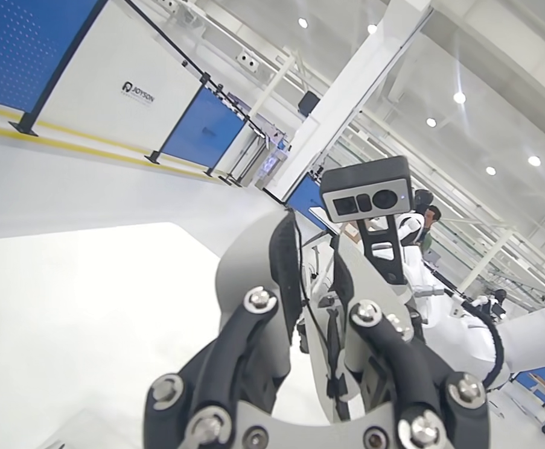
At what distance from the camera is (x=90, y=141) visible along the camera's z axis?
2.724m

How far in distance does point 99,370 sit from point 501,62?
480.3cm

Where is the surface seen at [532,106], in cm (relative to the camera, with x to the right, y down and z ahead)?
(348.7, -163.5, 341.4)

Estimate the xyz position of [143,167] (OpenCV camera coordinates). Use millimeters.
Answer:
(-1307, -582, 3144)

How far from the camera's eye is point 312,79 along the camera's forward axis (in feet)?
17.966

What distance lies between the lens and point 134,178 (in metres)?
2.757

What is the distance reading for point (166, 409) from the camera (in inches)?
2.71

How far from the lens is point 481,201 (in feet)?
16.146

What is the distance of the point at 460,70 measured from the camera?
12.412 ft

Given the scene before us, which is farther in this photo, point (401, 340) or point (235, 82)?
point (235, 82)

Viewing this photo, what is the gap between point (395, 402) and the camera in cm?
6.0

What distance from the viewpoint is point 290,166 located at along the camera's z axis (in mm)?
4416

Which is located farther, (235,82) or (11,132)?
(235,82)

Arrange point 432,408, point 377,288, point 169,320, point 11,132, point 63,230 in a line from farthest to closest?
point 11,132
point 63,230
point 169,320
point 377,288
point 432,408

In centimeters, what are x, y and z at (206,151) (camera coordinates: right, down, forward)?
(-87.4, -98.0, 407.3)

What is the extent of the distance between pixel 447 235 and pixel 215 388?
6.271 metres

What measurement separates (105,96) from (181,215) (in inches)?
44.53

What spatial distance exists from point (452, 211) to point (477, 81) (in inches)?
97.53

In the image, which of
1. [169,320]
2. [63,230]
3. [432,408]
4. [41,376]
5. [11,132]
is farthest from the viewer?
[11,132]

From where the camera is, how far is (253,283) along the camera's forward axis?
0.329 feet

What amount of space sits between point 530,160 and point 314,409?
5446 millimetres

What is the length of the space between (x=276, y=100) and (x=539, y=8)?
413.0cm

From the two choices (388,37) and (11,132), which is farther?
(388,37)
